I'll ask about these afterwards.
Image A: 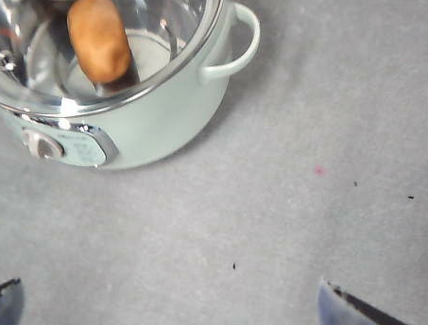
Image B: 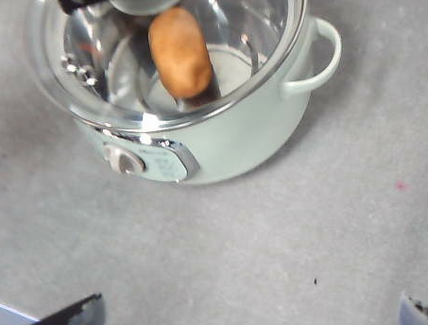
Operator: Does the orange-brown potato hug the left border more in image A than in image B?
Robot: Yes
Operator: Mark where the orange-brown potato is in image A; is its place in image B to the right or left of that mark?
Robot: Right
